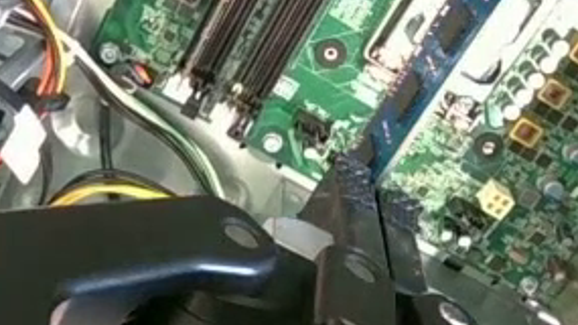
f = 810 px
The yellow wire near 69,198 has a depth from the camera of 30.6 cm.
